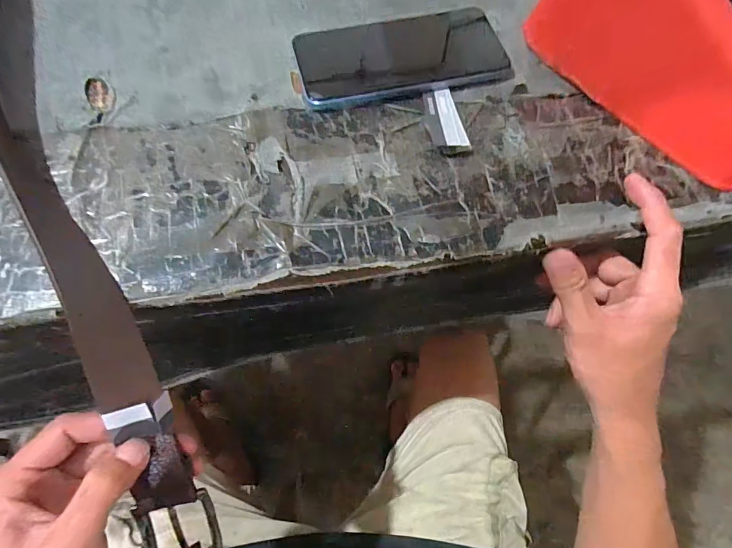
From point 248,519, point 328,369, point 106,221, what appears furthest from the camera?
point 328,369

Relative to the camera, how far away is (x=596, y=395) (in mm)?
291

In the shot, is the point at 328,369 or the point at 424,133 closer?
the point at 424,133

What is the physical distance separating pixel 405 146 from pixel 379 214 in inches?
2.42

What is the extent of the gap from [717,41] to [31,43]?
48.3 centimetres

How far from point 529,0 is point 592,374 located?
312 millimetres

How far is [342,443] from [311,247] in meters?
0.733

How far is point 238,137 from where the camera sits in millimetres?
294

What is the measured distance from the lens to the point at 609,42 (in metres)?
0.318

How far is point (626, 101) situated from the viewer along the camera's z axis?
1.059 feet

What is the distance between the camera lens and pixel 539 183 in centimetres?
30.2

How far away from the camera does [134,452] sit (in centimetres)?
21.2

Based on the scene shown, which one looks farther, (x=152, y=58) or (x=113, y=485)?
(x=152, y=58)

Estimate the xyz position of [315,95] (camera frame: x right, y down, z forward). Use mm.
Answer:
(-40, -134, 316)

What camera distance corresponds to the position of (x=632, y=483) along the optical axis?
10.97 inches

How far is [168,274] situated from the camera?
24.9 centimetres

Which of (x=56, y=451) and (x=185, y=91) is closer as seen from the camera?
(x=56, y=451)

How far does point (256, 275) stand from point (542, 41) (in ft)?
0.958

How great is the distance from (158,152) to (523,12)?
0.315 m

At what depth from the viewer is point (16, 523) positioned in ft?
0.598

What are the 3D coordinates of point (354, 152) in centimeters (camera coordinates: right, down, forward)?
(-1.0, -8.6, 30.0)

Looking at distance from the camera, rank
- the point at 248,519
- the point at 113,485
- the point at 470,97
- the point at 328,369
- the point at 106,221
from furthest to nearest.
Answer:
the point at 328,369
the point at 248,519
the point at 470,97
the point at 106,221
the point at 113,485

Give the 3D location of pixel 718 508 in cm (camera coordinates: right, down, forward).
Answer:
(80.9, 54.5, 95.2)
